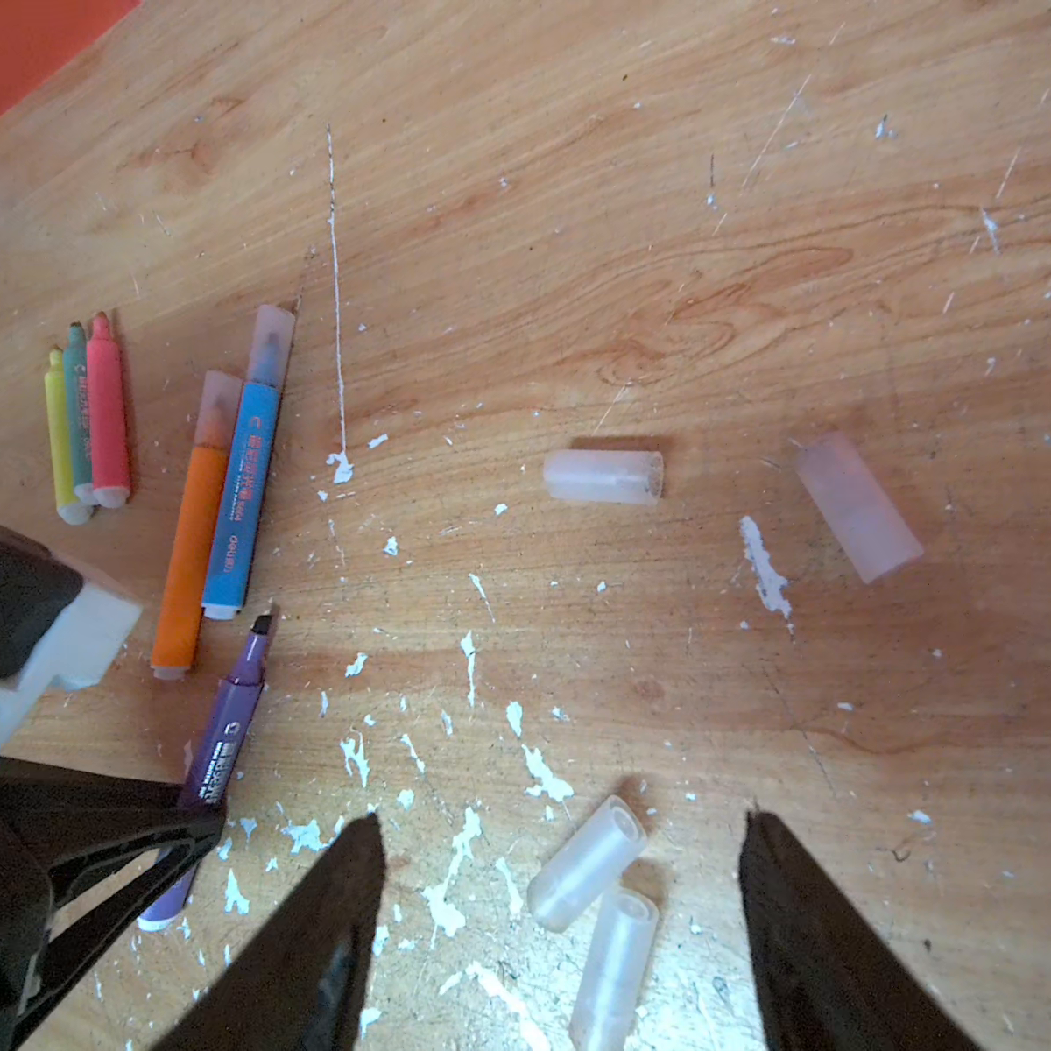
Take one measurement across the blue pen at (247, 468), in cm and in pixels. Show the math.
Physical span ≈ 13.4 cm
Endpoints: (219, 619), (277, 308)
Apparent span = √((277 - 219)² + (619 - 308)²) = 316 px
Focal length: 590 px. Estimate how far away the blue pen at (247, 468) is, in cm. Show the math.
Depth = focal length · physical span / apparent span = 590 · 13.4 / 316 = 25.0 cm
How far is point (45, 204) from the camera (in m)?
0.439
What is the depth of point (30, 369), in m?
0.400
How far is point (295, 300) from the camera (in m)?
0.285
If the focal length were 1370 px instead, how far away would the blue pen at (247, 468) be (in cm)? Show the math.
Depth = focal length · physical span / apparent span = 1370 · 13.4 / 316 = 58.1 cm
